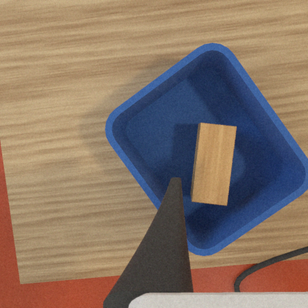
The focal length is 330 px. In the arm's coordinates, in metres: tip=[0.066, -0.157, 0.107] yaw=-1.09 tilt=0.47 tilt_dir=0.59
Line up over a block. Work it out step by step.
Block: pixel (213, 163)
Spot straight below the gripper: (228, 163)
Gap right in the picture ≈ -0.013 m
Gap up in the picture ≈ 0.000 m
Picture right, in the arm's axes = (cos(yaw), sin(yaw)) = (cos(-1.09), sin(-1.09)) = (0.462, -0.887)
Picture up, in the arm's axes = (-sin(yaw), cos(yaw)) = (0.887, 0.462)
Move = gap right · picture right + gap up · picture up = -0.013 · (0.462, -0.887) + 0.000 · (0.887, 0.462) = (-0.006, 0.012) m
New position = tip + move = (0.066, -0.157) + (-0.006, 0.012) = (0.060, -0.145) m
Length of the move = √((-0.006)² + 0.012²) = 0.013 m
Already lined up (within 0.02 m)? 0.013 < 0.02, so yes
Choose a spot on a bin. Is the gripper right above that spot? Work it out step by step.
Bin: pixel (170, 139)
Spot straight below the gripper: (228, 163)
Gap right in the picture ≈ -0.048 m
Gap up in the picture ≈ 0.018 m
Picture right, in the arm's axes = (cos(yaw), sin(yaw)) = (cos(-1.09), sin(-1.09)) = (0.462, -0.887)
Picture up, in the arm's axes = (-sin(yaw), cos(yaw)) = (0.887, 0.462)
Move = gap right · picture right + gap up · picture up = -0.048 · (0.462, -0.887) + 0.018 · (0.887, 0.462) = (-0.006, 0.051) m
New position = tip + move = (0.066, -0.157) + (-0.006, 0.051) = (0.060, -0.106) m
Length of the move = √((-0.006)² + 0.051²) = 0.051 m
Lined up (within 0.02 m)? 0.051 ≥ 0.02, so no
